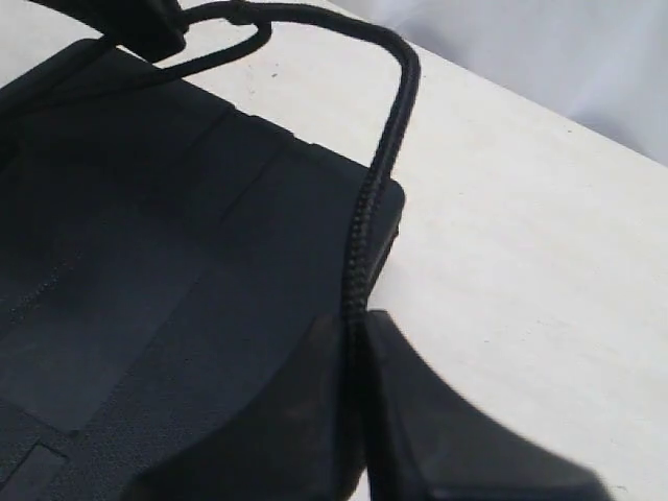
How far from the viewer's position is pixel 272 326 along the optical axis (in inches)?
8.46

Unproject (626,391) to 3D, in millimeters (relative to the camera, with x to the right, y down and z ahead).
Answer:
(174, 96, 307)

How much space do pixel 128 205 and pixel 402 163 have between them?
0.216 meters

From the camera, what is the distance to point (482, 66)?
49.4 cm

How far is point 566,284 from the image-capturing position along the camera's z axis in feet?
1.145

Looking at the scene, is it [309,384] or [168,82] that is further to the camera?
[168,82]

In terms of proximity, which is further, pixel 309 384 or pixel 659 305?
pixel 659 305

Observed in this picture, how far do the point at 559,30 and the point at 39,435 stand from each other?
1.517 feet

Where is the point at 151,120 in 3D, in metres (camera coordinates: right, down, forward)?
(-0.094, -0.057, 0.270)

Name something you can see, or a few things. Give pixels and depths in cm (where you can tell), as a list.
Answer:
- single strand (381, 177)
- case (135, 240): 22.6 cm

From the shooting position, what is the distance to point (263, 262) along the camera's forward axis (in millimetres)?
233

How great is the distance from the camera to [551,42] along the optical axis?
0.452 meters

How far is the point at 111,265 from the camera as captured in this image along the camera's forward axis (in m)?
0.216

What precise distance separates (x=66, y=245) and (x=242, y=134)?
10.5 cm

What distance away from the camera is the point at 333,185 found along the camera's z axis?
270 mm

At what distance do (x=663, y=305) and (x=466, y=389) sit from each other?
0.175m

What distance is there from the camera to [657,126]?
1.487ft

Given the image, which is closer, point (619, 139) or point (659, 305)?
point (659, 305)
